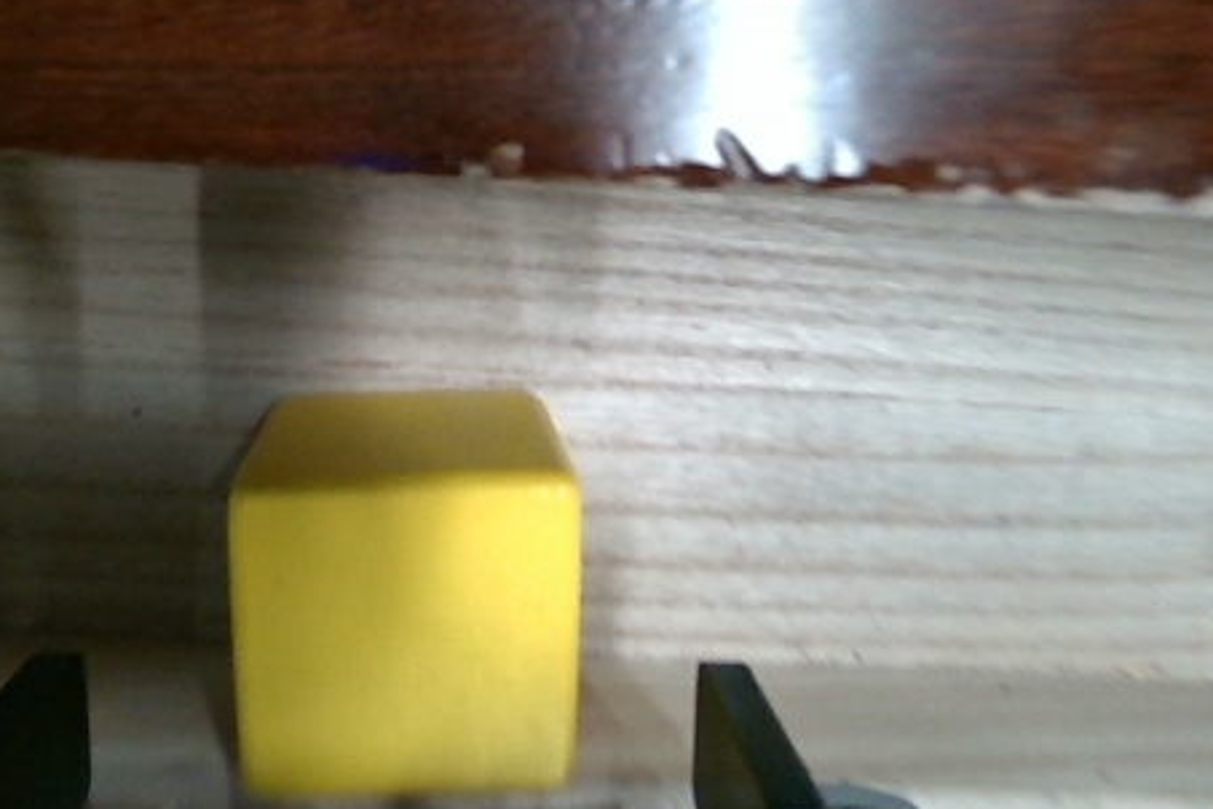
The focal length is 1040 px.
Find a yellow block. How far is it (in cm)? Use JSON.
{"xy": [405, 526], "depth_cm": 14.2}
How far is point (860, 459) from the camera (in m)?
0.192
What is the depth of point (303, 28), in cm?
9.1
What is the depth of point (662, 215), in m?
0.184
